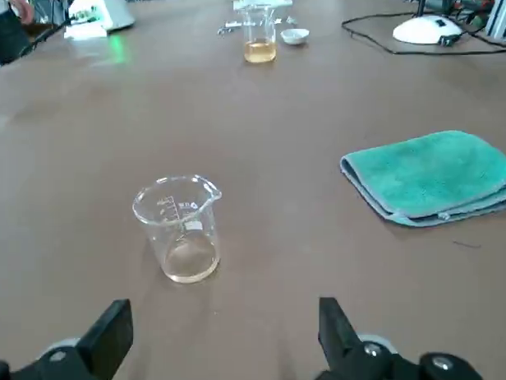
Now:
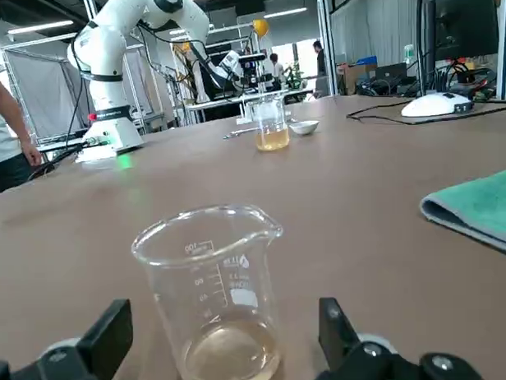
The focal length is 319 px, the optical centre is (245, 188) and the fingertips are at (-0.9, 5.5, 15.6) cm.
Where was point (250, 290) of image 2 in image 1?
[199, 221]
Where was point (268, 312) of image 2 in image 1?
[216, 234]
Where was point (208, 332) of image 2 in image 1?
[177, 244]
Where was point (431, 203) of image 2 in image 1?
[346, 162]
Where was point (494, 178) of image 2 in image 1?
[394, 146]
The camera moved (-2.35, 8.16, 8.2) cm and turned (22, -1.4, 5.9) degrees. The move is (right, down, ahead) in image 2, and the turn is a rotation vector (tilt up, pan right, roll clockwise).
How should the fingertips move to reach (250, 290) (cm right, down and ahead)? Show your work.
In image 1: (199, 221)
Lens distortion: small
Corrected for the turn = (199, 221) rotated by (-22, 1.4, -5.9) degrees = (213, 361)
Disparity in y = 361 − 290 = 71 px
Pixels from centre = 361 − 188 = 173 px
Depth = (focal length × move down − pixels from centre × move ahead) / disparity = (319 × 8.16 − 173 × 8.2) / 71 = (2603.04 − 1418.6) / 71 = 1184.44 / 71 = 16.7 cm
Right of the camera = (x − centre x) × depth / focal length = (250 − 245) × 16.7 / 319 = 0.3 cm
Down from the camera = (y − centre y) × depth / focal length = (290 − 188) × 16.7 / 319 = 5.3 cm
Offset = (right, down, depth) − fingertips = (0.3, 5.3, 16.7) − (-0.9, 5.5, 15.6) = (1.2, -0.2, 1.1) cm
Between the fingers? maybe
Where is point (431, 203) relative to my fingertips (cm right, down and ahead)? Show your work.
In image 1: (346, 162)
Lens distortion: small
Corrected for the turn = (346, 162) rotated by (-22, 1.4, -5.9) degrees = (362, 276)
Disparity in y = 276 − 203 = 73 px
Pixels from centre = 276 − 188 = 88 px
Depth = (focal length × move down − pixels from centre × move ahead) / disparity = (319 × 8.16 − 88 × 8.2) / 73 = (2603.04 − 721.6) / 73 = 1881.44 / 73 = 25.8 cm
Right of the camera ≈ 15.2 cm
Down from the camera ≈ 1.3 cm
Offset = (right, down, depth) − fingertips = (15.2, 1.3, 25.8) − (-0.9, 5.5, 15.6) = (16.1, -4.2, 10.2) cm
Between the fingers? no
